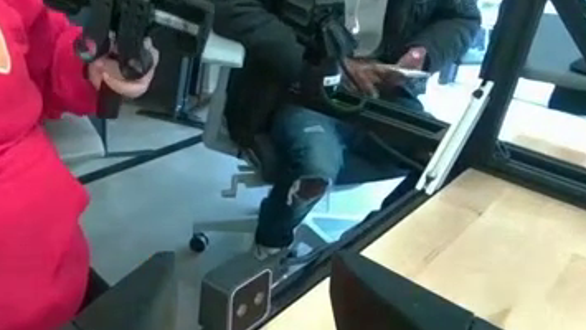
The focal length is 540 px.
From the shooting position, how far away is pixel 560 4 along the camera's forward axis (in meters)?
0.589

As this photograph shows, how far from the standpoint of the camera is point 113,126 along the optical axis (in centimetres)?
260.6

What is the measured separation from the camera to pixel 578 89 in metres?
0.897

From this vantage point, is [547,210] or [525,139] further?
[525,139]

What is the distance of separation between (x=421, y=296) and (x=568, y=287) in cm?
46.5

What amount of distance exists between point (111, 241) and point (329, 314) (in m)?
1.498

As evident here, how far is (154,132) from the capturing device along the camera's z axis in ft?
8.475

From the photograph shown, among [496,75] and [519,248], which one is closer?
[519,248]

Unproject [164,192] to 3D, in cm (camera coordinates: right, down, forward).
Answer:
(-51.6, 10.9, 208.9)

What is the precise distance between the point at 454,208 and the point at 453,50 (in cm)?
87.3

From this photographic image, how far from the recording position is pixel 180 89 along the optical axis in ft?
8.841

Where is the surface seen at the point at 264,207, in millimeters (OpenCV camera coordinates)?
(-74, 107, 1357)

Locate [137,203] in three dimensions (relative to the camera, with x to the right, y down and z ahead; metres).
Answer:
(-0.595, 0.149, 1.988)

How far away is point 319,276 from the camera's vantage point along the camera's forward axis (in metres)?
0.450

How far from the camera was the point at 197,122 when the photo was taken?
274.2 centimetres

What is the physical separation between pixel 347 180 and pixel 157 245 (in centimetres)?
82.7

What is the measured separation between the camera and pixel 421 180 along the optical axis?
24.32 inches

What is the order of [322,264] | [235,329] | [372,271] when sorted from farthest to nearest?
[322,264]
[235,329]
[372,271]

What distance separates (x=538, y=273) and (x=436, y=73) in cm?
91.0

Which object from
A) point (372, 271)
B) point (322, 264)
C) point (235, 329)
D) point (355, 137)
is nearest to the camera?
point (372, 271)

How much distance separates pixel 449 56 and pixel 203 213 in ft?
3.421

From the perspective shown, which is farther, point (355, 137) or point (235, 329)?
point (355, 137)

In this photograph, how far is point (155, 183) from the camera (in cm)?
213.6
